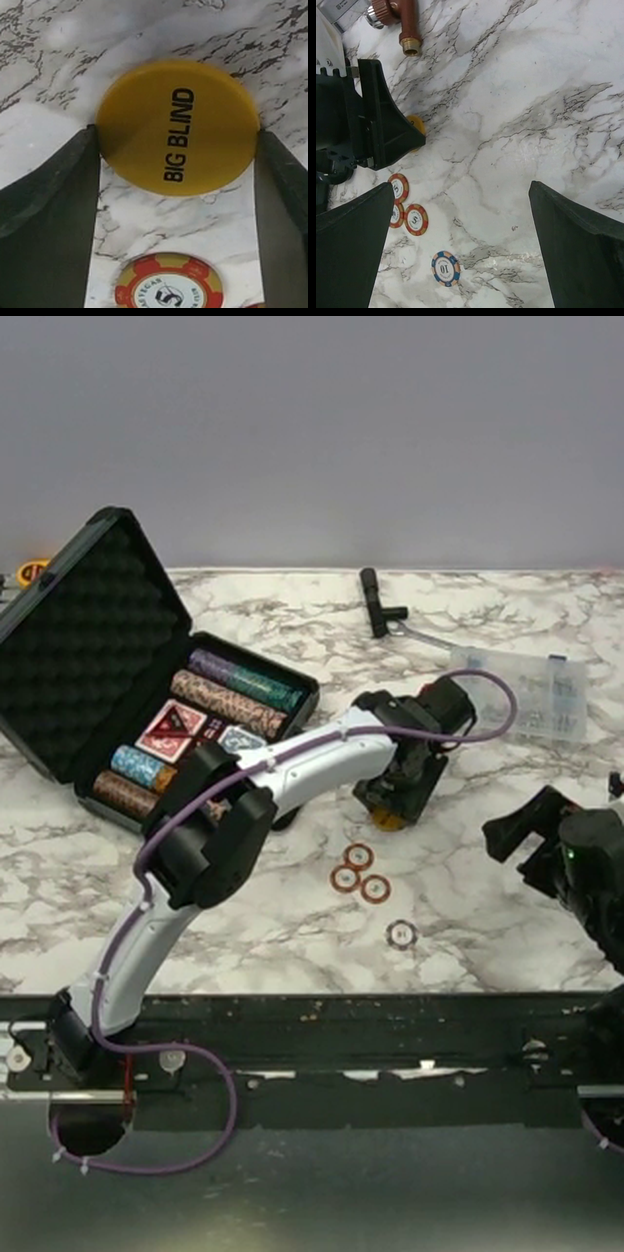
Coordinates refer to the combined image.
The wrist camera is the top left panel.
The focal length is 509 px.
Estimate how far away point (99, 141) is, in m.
0.146
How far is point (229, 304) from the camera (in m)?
0.195
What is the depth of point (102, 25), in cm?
13.2
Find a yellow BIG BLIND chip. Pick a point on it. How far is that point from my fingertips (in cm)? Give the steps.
Where the fingertips would meet: pixel (179, 144), depth ≈ 14.9 cm
Yellow BIG BLIND chip: pixel (178, 126), depth ≈ 14.3 cm
Ahead = object depth - fingertip depth = 14.3 - 14.9 = -0.6 cm
Right of the fingertips ≈ 0.0 cm
Down from the fingertips ≈ -0.6 cm
Distance = √(ahead² + right² + down²) = √((-0.6)² + 0.0² + (-0.6)²) = 0.8 cm
